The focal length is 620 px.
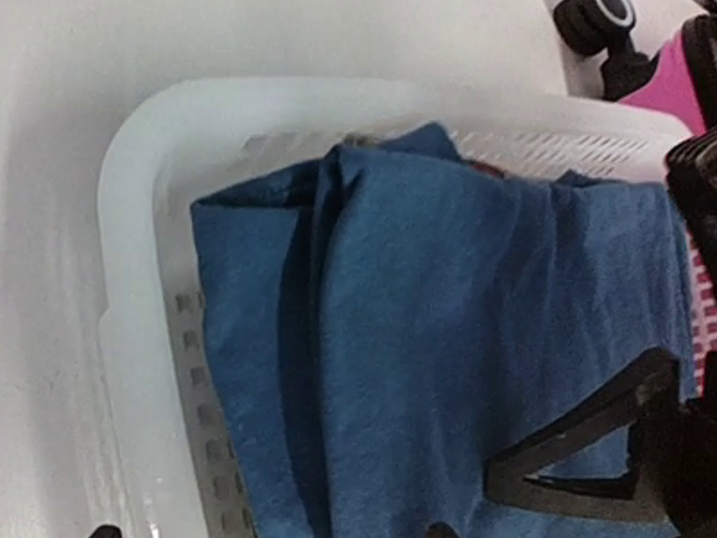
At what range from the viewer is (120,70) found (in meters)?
0.254

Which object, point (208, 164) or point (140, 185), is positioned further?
point (208, 164)

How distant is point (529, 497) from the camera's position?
199 millimetres

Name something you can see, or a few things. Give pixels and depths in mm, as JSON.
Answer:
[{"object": "luggage wheel", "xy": [601, 9], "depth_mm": 429}]

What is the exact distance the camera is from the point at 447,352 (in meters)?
0.201

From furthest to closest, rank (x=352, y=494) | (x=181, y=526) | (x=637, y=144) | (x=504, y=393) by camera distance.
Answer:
(x=637, y=144), (x=504, y=393), (x=352, y=494), (x=181, y=526)

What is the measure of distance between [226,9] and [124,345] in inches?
8.58

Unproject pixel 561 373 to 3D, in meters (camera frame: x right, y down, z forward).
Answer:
(0.089, 0.046, 0.256)

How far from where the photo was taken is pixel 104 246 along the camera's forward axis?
0.454 feet

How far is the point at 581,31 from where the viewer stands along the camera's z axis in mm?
452

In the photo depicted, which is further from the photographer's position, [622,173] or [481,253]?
[622,173]

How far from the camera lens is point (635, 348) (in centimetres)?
29.8

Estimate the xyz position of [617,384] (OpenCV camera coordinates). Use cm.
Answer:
(9.0, 4.0, 19.8)

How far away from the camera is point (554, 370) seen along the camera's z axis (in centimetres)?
25.3

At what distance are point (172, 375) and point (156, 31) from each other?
7.70 inches

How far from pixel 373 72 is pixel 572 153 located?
0.122 m

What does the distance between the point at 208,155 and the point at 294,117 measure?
29 mm

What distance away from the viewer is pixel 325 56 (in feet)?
1.054
